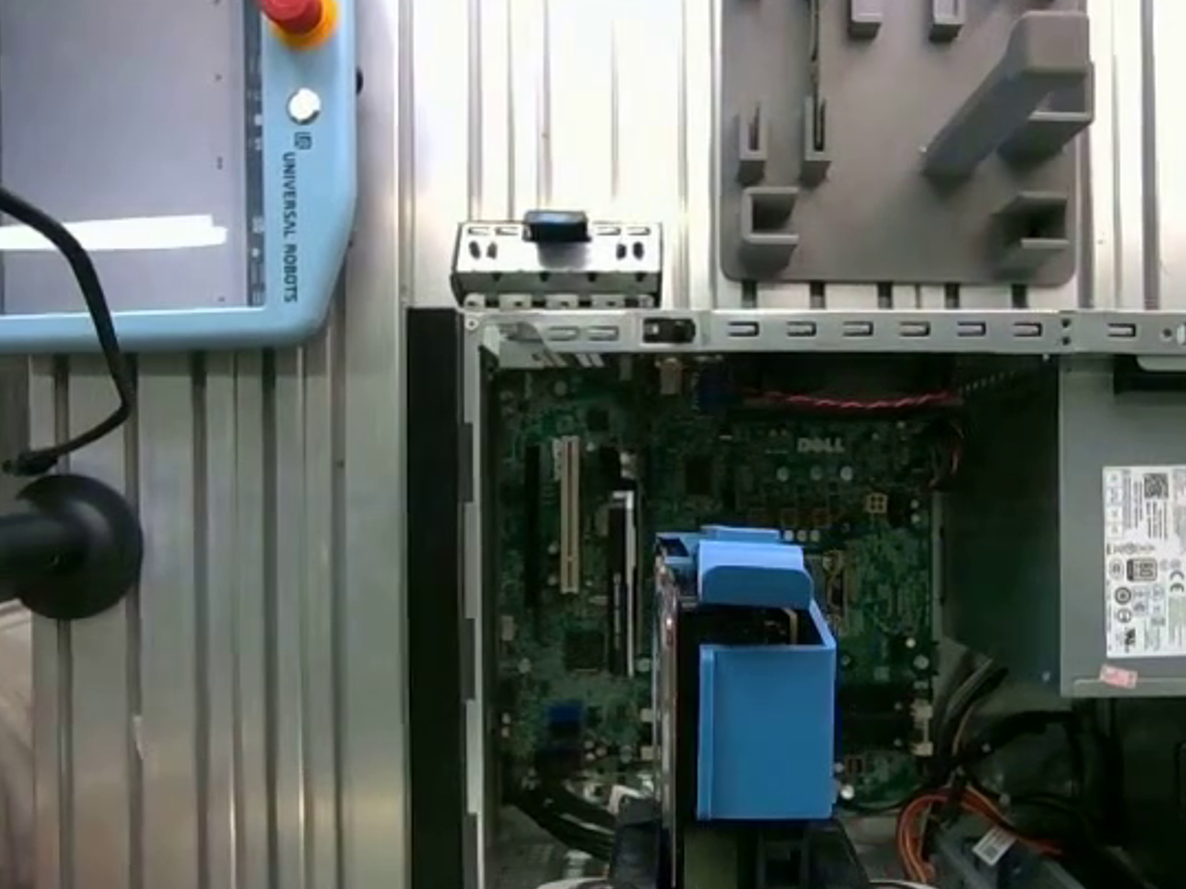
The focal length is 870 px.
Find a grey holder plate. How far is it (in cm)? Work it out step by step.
Position in the image: (936, 179)
Endpoints: (722, 117), (1090, 117)
Size in the image = 1090 - 722 = 368 px
Real size ~ 20.0 cm
Distance = focal length * real size / size in the image = 870 * 20.0 / 368 = 47.3 cm
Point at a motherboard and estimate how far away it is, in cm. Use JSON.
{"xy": [804, 467], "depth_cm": 48.8}
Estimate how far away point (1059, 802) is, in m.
0.493
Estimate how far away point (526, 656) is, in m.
0.482
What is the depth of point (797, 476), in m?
0.488
